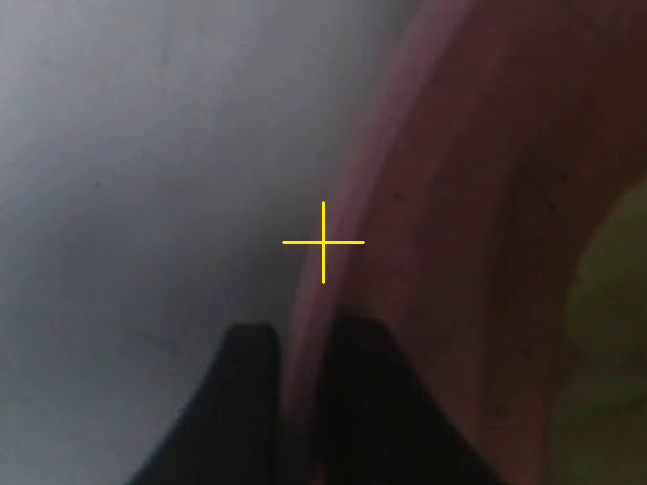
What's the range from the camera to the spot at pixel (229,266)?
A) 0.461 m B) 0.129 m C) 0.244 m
B)
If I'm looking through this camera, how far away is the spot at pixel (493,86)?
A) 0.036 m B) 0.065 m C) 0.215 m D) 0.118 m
D)
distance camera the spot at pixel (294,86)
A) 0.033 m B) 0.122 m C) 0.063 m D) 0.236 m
B)
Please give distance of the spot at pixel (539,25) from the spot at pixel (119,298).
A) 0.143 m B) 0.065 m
B)
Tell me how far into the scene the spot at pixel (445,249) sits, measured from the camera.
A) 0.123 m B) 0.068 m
A)
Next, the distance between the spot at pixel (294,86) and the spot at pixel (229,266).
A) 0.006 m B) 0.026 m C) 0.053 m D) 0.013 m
B)
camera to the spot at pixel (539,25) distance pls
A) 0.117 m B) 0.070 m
A)
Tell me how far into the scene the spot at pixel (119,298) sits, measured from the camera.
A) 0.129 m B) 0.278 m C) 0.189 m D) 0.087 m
A)
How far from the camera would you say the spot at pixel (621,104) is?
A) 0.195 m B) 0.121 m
B)
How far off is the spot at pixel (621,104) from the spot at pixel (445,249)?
0.029 m
